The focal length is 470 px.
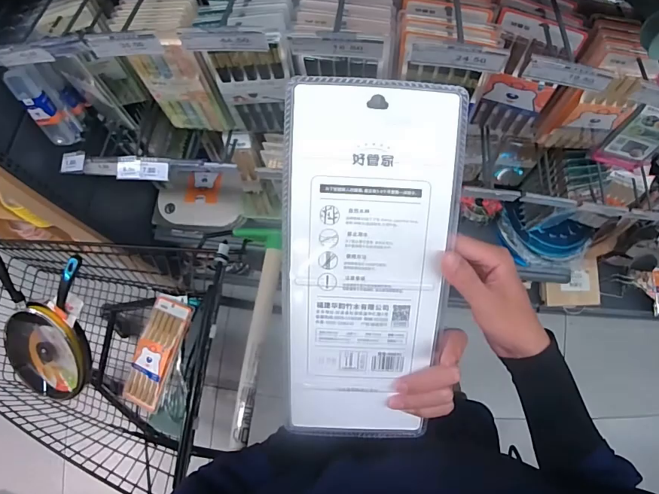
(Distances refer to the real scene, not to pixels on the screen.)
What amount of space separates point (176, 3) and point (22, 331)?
103.6cm

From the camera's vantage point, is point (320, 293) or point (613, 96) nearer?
point (320, 293)

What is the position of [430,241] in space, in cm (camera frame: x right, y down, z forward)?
(7.6, -0.4, 34.8)

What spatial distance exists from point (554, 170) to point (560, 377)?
672mm

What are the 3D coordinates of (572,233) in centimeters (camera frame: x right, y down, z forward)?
(70.0, -3.6, 121.8)

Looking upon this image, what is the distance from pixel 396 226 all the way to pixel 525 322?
134mm

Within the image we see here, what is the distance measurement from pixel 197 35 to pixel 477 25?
13.72 inches

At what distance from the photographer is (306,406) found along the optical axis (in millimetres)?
403

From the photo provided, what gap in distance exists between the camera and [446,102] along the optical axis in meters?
0.317

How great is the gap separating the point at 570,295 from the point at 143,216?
1.380m

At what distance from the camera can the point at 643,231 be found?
4.009 ft

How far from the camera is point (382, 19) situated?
51.9 centimetres

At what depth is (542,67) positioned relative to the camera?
0.428 meters

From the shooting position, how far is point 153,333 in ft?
3.852

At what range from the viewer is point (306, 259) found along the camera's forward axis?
35.9cm

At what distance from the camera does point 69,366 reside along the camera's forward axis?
1073mm

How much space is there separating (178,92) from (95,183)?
18.03 inches

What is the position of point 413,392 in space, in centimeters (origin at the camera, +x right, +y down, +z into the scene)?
(7.0, 12.4, 37.8)

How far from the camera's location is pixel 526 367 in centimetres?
38.5
